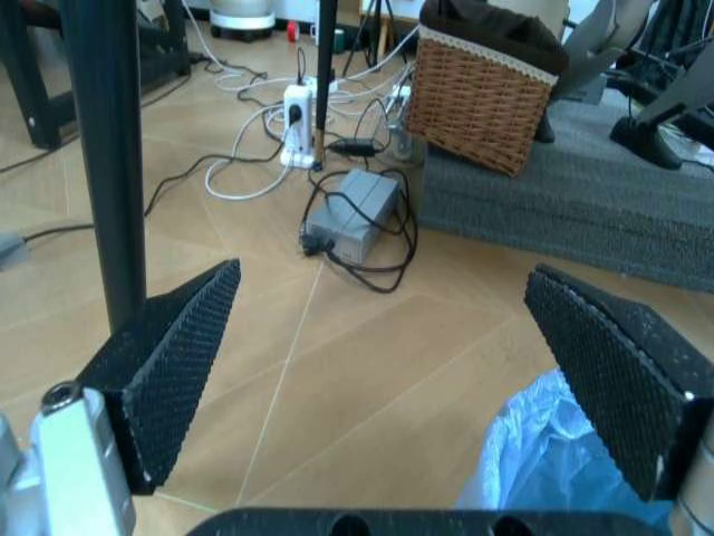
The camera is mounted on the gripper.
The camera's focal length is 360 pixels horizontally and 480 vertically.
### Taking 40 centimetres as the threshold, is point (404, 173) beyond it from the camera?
Yep

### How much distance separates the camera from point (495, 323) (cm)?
Approximately 65.2 centimetres.

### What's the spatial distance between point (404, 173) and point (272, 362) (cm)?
That's roughly 58.9 centimetres.

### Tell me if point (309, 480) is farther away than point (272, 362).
Nope

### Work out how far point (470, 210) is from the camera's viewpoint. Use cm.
Its depth is about 81.3 centimetres.

